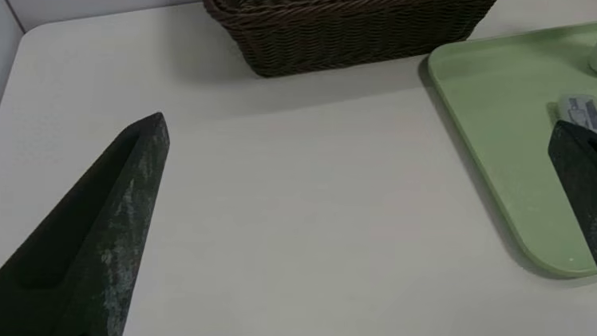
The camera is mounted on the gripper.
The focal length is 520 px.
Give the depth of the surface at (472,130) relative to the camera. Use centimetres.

45.2 centimetres.

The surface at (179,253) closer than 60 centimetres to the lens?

Yes.

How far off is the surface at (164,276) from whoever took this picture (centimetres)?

38.3 centimetres.

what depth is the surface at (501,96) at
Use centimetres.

47.6 centimetres.

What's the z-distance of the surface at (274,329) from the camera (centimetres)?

35.2 centimetres.

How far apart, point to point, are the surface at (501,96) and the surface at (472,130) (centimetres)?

5.5 centimetres.

